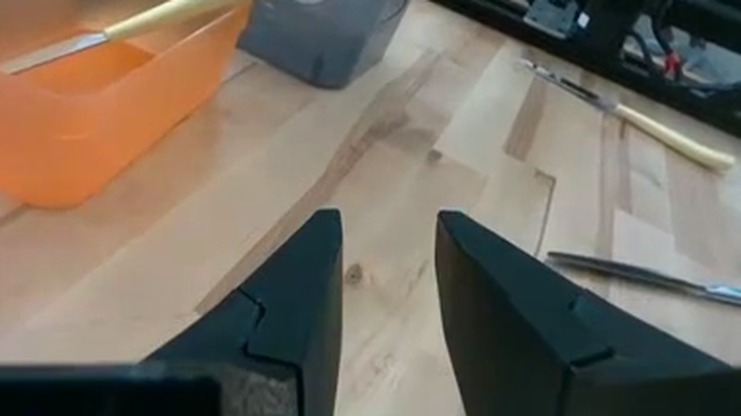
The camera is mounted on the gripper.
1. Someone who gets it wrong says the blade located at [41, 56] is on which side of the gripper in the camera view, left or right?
right
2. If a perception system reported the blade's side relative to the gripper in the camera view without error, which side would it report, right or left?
left
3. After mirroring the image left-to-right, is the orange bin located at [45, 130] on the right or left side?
right
